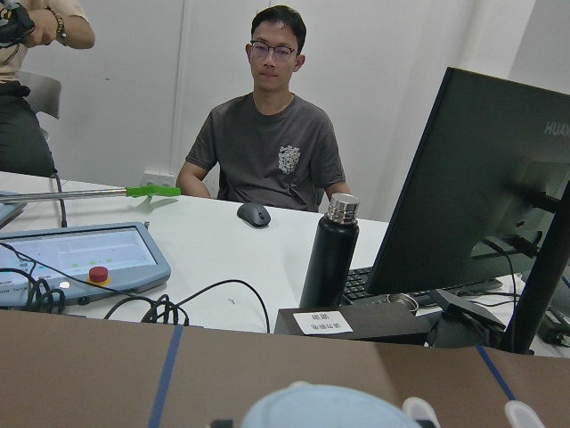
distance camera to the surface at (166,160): 92.0 inches.
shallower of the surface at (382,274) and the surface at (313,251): The surface at (382,274).
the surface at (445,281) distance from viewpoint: 25.5 inches.
